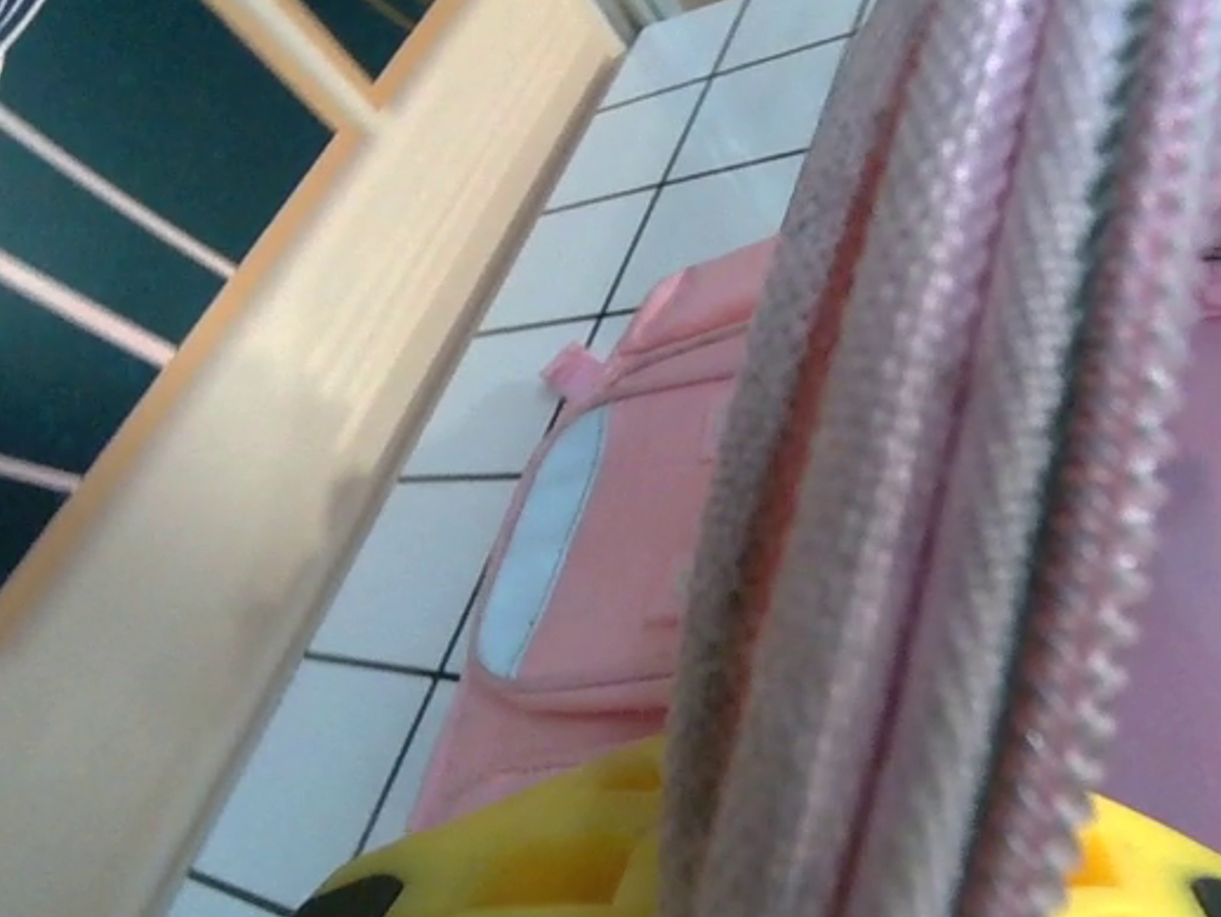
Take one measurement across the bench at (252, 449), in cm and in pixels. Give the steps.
True span ≈ 11.8 cm
Edge pixels: (149, 395), (372, 513)
Span in the image = sqrt((372 - 149)^2 + (513 - 395)^2) = 252 px
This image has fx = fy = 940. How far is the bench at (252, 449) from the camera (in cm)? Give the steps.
Depth = focal length * true span / span in the image = 940 * 11.8 / 252 = 44.0 cm
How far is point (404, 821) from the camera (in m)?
0.356
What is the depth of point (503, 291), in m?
0.558
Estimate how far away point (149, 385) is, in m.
0.435
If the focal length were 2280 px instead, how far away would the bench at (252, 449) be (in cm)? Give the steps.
Depth = focal length * true span / span in the image = 2280 * 11.8 / 252 = 106.8 cm
